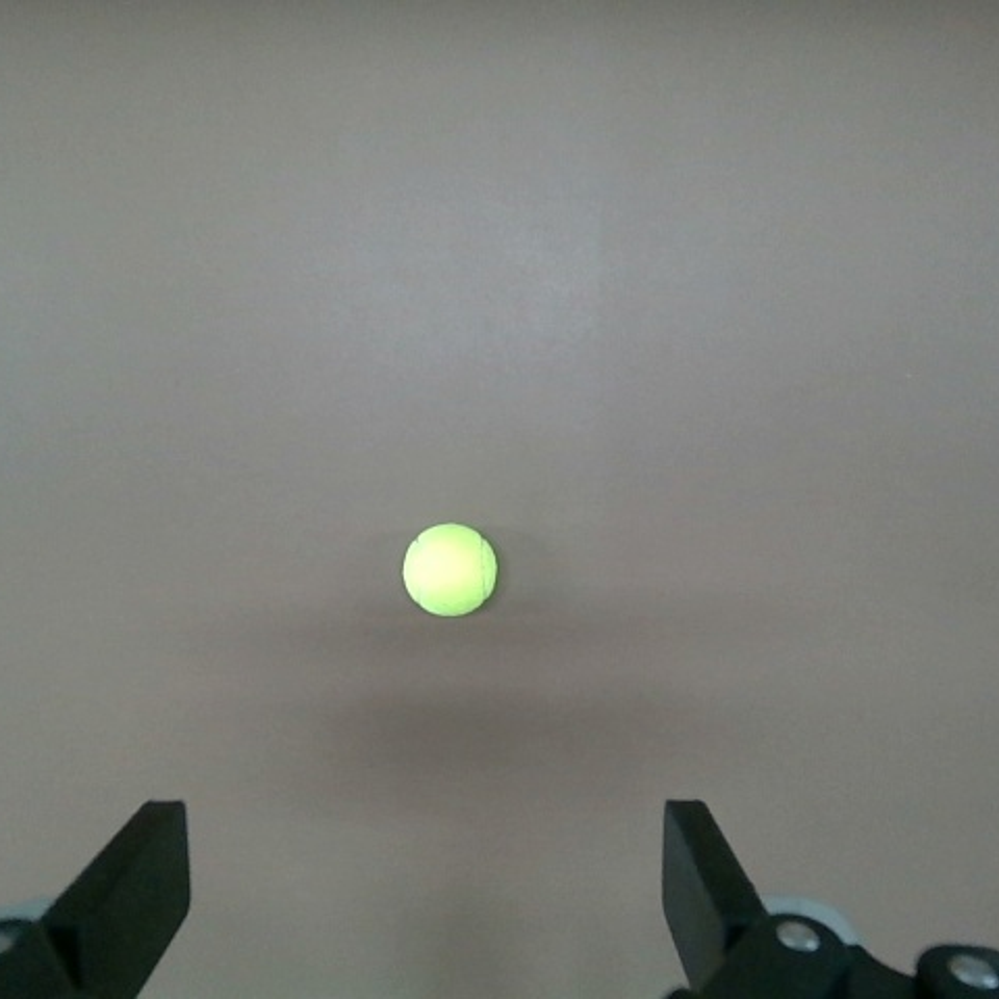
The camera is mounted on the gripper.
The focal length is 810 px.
Under 300 mm from my fingertips to the yellow-green tennis ball? Yes or no? No.
